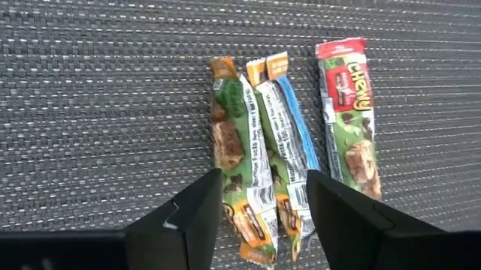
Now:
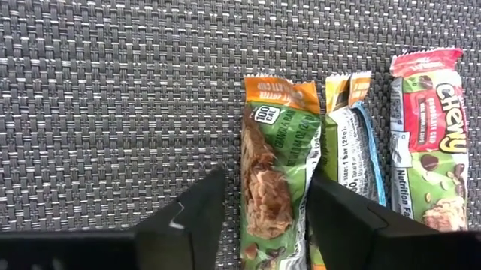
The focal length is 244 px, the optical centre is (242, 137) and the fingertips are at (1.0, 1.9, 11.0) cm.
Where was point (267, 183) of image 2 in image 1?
[223, 130]
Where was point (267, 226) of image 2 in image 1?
[227, 160]
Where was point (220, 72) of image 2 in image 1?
[196, 60]
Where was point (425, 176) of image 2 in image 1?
[344, 128]
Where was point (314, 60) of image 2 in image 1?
[262, 49]
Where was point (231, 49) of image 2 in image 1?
[203, 44]
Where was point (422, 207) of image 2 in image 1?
[343, 149]
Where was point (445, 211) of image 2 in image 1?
[358, 150]
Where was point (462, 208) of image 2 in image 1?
[369, 147]
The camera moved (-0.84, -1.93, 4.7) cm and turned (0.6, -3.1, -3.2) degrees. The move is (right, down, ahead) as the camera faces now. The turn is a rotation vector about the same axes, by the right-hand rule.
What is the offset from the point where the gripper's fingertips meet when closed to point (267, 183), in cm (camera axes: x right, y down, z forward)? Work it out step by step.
Match in image 1: (223, 130)
Lens distortion: small
With the camera's turn undone = (223, 130) rotated by (-0.6, 3.1, 3.2) degrees = (237, 132)
Shift in y = 132 - 183 = -51 px
Pixels from centre = 132 - 137 = -5 px
Depth = (focal length * move down - pixels from centre * move ahead) / shift = (244 * (-1.93) - (-5) * 4.7) / (-51) = (-470.92 - (-23.5)) / (-51) = -447.42 / (-51) = 8.8 cm
Right of the camera = (x - centre x) * depth / focal length = (267 - 242) * 8.8 / 244 = 0.9 cm
Down from the camera = (y - centre y) * depth / focal length = (183 - 137) * 8.8 / 244 = 1.7 cm
From the fingertips = (right, down, depth) - fingertips = (0.9, 1.7, 8.8) - (1.0, 1.9, 11.0) = (-0.1, -0.2, -2.2) cm
Between the fingers? yes
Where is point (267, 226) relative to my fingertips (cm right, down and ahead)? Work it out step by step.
Match in image 1: (227, 160)
Lens distortion: small
With the camera's turn undone = (227, 160) rotated by (-0.6, 3.1, 3.2) degrees = (239, 162)
Shift in y = 162 - 226 = -64 px
Pixels from centre = 162 - 137 = 25 px
Depth = (focal length * move down - pixels from centre * move ahead) / shift = (244 * (-1.93) - 25 * 4.7) / (-64) = (-470.92 - 117.5) / (-64) = -588.42 / (-64) = 9.2 cm
Right of the camera = (x - centre x) * depth / focal length = (267 - 242) * 9.2 / 244 = 0.9 cm
Down from the camera = (y - centre y) * depth / focal length = (226 - 137) * 9.2 / 244 = 3.4 cm
From the fingertips = (right, down, depth) - fingertips = (0.9, 3.4, 9.2) - (1.0, 1.9, 11.0) = (-0.1, 1.5, -1.8) cm
Between the fingers? yes
